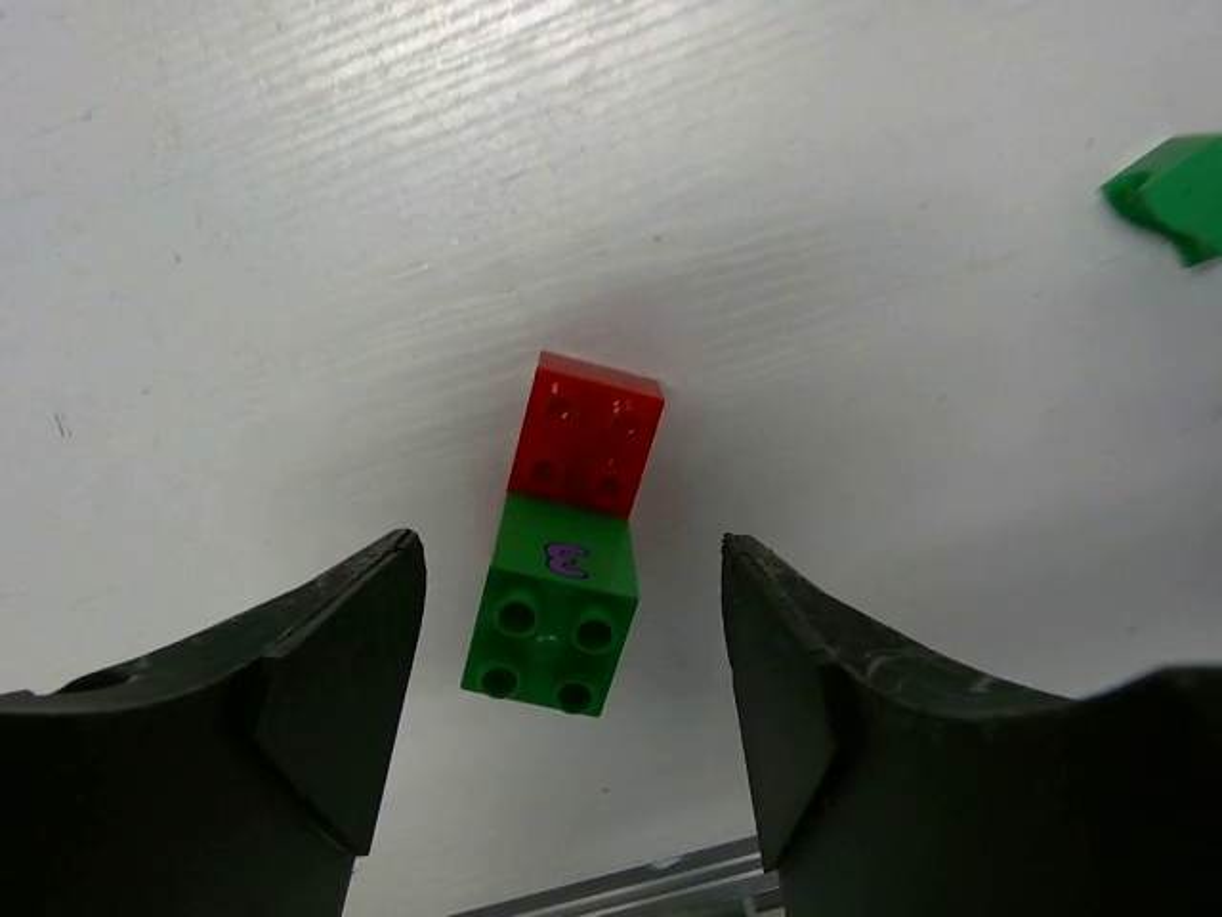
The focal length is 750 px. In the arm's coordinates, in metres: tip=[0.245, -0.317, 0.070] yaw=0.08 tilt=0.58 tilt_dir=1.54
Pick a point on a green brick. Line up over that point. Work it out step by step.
Green brick: at (558, 606)
Going straight down, the gripper lands at: (566, 487)
Error right in the image: about -0.003 m
Error up in the image: about -0.013 m
Image right, in the arm's axes = (cos(yaw), sin(yaw)) = (cos(0.08), sin(0.08)) = (0.997, 0.080)
Image up, in the arm's axes = (-sin(yaw), cos(yaw)) = (-0.080, 0.997)
Move = error right * image right + error up * image up = -0.003 * (0.997, 0.080) + (-0.013) * (-0.080, 0.997) = (-0.002, -0.013) m
New position = tip + move = (0.245, -0.317) + (-0.002, -0.013) = (0.243, -0.330) m
Distance to move = sqrt((-0.002)^2 + (-0.013)^2) = 0.013 m
Lined up before moving (within 0.02 m)? 0.013 < 0.02, so yes
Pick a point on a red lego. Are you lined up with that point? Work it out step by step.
Red lego: at (592, 415)
Going straight down, the gripper lands at: (566, 487)
Error right in the image: about 0.007 m
Error up in the image: about 0.019 m
Image right, in the arm's axes = (cos(yaw), sin(yaw)) = (cos(0.08), sin(0.08)) = (0.997, 0.080)
Image up, in the arm's axes = (-sin(yaw), cos(yaw)) = (-0.080, 0.997)
Move = error right * image right + error up * image up = 0.007 * (0.997, 0.080) + 0.019 * (-0.080, 0.997) = (0.005, 0.020) m
New position = tip + move = (0.245, -0.317) + (0.005, 0.020) = (0.250, -0.297) m
Distance to move = sqrt(0.005^2 + 0.020^2) = 0.021 m
Lined up (within 0.02 m)? 0.021 >= 0.02, so no
